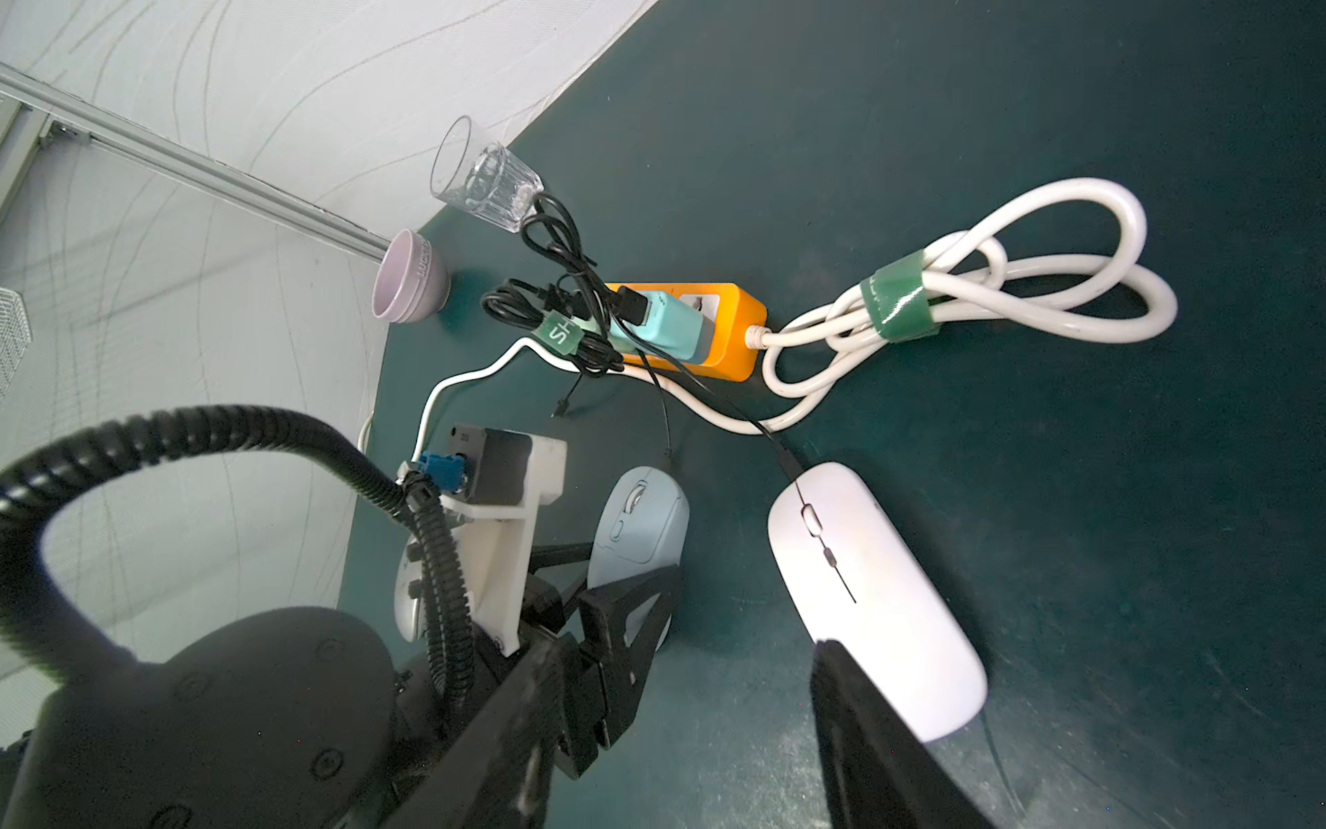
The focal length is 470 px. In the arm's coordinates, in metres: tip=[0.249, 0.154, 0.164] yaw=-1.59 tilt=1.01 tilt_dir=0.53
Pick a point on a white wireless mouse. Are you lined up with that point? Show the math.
White wireless mouse: at (867, 599)
Where the gripper would land, going straight down: (886, 631)
Gap right in the image ≈ -0.006 m
Gap up in the image ≈ 0.011 m
Image right, in the arm's axes = (cos(yaw), sin(yaw)) = (cos(-1.59), sin(-1.59)) = (-0.019, -1.000)
Image up, in the arm's axes = (-sin(yaw), cos(yaw)) = (1.000, -0.019)
Move = gap right · image right + gap up · image up = -0.006 · (-0.019, -1.000) + 0.011 · (1.000, -0.019) = (0.011, 0.006) m
New position = tip + move = (0.249, 0.154) + (0.011, 0.006) = (0.260, 0.160) m
Length of the move = √(0.011² + 0.006²) = 0.013 m
Lined up (within 0.02 m)? 0.013 < 0.02, so yes
